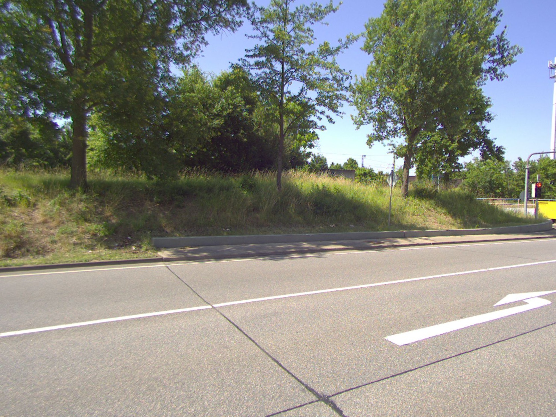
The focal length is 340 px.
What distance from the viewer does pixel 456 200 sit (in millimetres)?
23265

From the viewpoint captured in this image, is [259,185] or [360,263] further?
[259,185]

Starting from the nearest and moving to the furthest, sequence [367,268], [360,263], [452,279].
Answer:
[452,279] < [367,268] < [360,263]

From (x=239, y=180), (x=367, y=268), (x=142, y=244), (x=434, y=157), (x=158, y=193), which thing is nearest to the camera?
(x=367, y=268)

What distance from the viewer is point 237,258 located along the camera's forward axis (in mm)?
9254

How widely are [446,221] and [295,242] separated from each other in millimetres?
11814

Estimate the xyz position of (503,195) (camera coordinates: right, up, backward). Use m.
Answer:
(36.13, 1.95, -52.75)

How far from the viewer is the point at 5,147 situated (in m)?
44.8

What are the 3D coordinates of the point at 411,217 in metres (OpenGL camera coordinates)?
(7.31, -0.48, -18.34)

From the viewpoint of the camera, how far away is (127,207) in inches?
509

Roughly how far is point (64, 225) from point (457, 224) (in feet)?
60.9

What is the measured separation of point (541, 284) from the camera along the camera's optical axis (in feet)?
21.7

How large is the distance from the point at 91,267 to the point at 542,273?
10.5 meters

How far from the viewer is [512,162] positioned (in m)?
52.2

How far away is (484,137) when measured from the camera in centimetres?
2804

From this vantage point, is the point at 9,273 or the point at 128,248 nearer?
the point at 9,273

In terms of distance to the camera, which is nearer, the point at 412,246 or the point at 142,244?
the point at 142,244

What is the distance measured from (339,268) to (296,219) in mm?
6662

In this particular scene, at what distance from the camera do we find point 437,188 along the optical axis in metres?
24.9

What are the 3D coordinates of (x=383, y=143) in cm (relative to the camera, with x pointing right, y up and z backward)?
(683, 405, -2183)

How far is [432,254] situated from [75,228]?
1144 centimetres

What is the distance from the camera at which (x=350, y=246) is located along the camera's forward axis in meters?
11.9

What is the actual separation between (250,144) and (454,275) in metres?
19.6
